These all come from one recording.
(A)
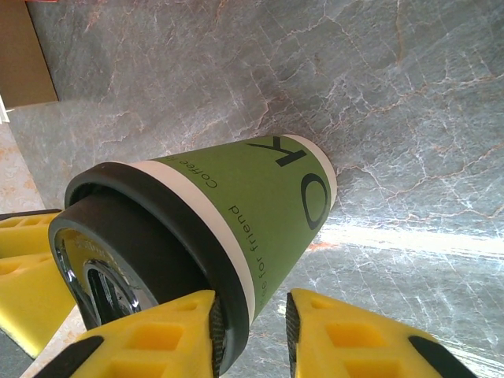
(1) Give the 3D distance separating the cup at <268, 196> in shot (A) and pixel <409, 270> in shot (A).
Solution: 0.10 m
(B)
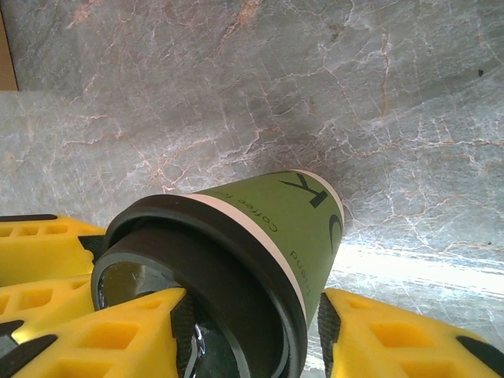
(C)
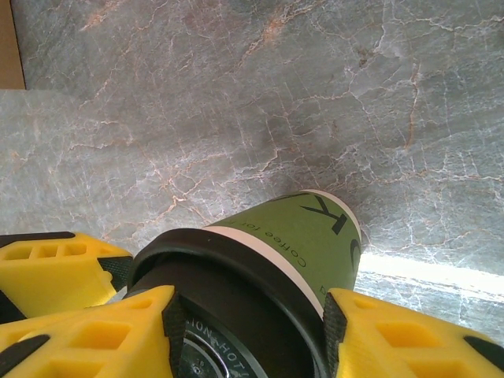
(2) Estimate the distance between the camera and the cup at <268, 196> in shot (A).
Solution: 0.12 m
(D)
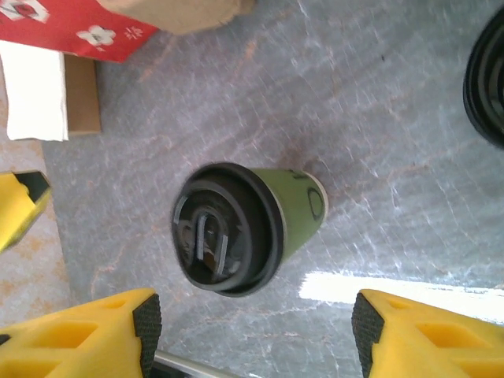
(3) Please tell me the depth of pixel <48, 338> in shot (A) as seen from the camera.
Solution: 0.12 m
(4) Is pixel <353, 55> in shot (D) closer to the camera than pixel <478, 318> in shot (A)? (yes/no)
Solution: No
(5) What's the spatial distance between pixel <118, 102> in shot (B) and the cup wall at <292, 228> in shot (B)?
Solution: 0.21 m
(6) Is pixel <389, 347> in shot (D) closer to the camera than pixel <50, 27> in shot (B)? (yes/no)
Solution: Yes
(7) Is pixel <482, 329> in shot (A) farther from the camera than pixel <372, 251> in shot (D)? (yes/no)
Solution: No
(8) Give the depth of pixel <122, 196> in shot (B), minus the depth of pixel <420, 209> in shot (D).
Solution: 0.07 m
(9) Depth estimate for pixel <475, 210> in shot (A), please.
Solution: 0.14 m
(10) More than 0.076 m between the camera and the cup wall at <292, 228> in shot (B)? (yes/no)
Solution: Yes
